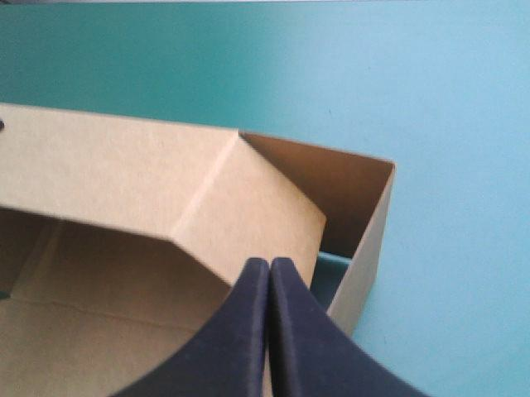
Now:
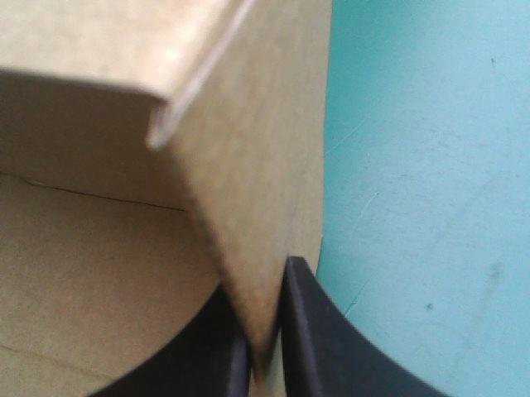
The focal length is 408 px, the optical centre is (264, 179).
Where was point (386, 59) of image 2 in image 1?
[280, 132]
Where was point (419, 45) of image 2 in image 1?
[295, 121]
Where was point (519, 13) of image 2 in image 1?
[338, 96]
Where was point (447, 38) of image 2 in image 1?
[307, 115]
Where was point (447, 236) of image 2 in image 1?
hidden
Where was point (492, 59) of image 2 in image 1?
[331, 122]
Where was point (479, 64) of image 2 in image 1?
[326, 126]
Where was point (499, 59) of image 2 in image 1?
[335, 122]
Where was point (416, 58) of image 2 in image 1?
[295, 128]
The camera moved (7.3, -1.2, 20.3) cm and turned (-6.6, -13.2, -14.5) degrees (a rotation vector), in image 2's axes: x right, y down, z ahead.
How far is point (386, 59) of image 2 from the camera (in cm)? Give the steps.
Same point in image 1: (280, 132)
Lens distortion: small
With the camera's turn undone = (280, 132) rotated by (6.6, 13.2, 14.5) degrees = (395, 99)
Shift in y = 99 − 59 = 40 px
Pixels from centre = 99 − 179 = -80 px
Depth = (focal length × move down − pixels from centre × move ahead) / shift = (408 × (-1.2) − (-80) × 20.3) / 40 = (-489.6 − (-1624)) / 40 = 1134.4 / 40 = 28.4 cm
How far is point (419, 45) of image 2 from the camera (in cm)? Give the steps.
Same point in image 1: (295, 121)
Lens distortion: small
With the camera's turn undone = (295, 121) rotated by (6.6, 13.2, 14.5) degrees = (415, 91)
Shift in y = 91 − 45 = 46 px
Pixels from centre = 91 − 179 = -88 px
Depth = (focal length × move down − pixels from centre × move ahead) / shift = (408 × (-1.2) − (-88) × 20.3) / 46 = (-489.6 − (-1786.4)) / 46 = 1296.8 / 46 = 28.2 cm
